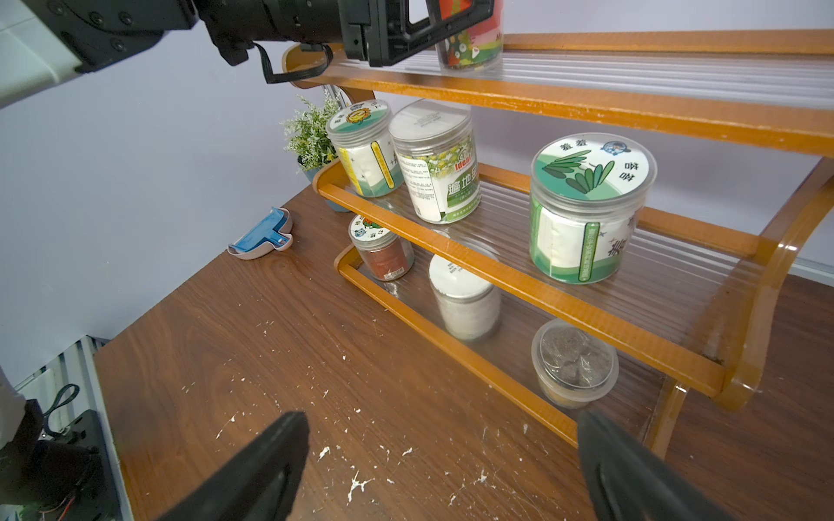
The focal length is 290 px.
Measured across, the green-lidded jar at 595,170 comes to 81 millimeters.
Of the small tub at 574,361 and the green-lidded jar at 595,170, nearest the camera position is the green-lidded jar.
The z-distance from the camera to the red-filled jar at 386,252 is 450 millimeters.
